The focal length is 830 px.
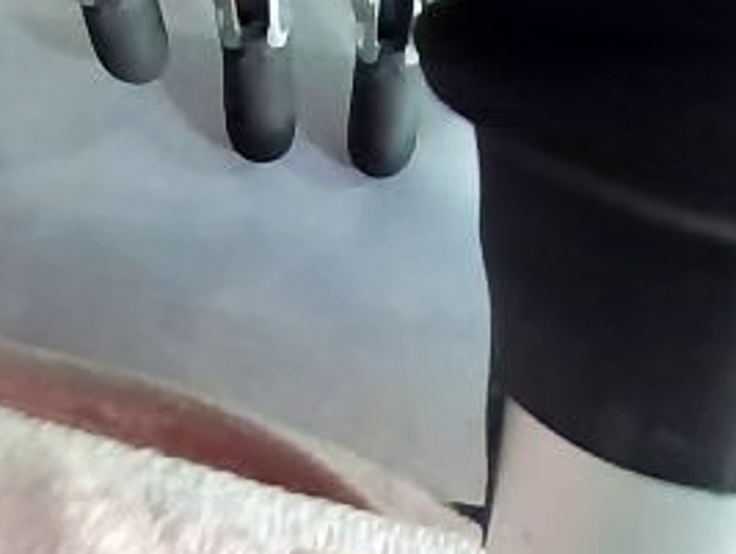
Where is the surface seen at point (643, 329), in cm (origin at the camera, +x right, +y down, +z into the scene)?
(2.0, 0.4, 5.9)

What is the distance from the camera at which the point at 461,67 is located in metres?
0.059

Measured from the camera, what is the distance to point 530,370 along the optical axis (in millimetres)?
68

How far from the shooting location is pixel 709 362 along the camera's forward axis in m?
0.058

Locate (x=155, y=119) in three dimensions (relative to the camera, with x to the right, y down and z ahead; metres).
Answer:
(-0.042, -0.031, 0.165)

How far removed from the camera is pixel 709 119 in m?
0.050

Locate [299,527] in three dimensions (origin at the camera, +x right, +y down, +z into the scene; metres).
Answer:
(-0.011, 0.040, 0.136)

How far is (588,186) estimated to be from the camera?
0.056 metres

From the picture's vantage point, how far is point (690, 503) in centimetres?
6.5

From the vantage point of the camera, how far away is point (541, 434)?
0.070 m

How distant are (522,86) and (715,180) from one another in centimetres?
1.4

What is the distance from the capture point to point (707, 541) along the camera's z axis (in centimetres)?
6.6

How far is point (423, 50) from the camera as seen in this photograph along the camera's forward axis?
6.4cm
